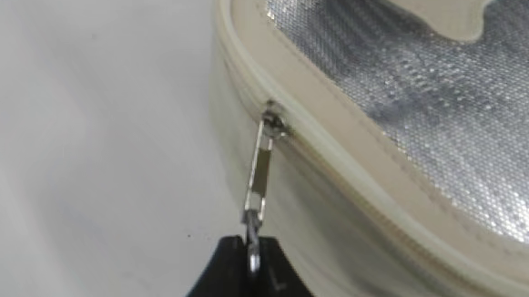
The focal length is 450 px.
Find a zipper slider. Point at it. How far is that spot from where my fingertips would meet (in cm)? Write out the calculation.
Where the fingertips would meet: at (247, 278), depth ≈ 12.0 cm
Zipper slider: at (272, 128), depth ≈ 12.3 cm
Forward = object depth − fingertip depth = 12.3 − 12.0 = 0.3 cm
Right of the fingertips ≈ 0.7 cm
Down from the fingertips ≈ -4.0 cm
Total distance = √(forward² + right² + down²) = √(0.3² + 0.7² + (-4.0)²) = 4.1 cm
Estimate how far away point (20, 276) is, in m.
0.245
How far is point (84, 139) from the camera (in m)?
0.286
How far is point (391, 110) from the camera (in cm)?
12.4
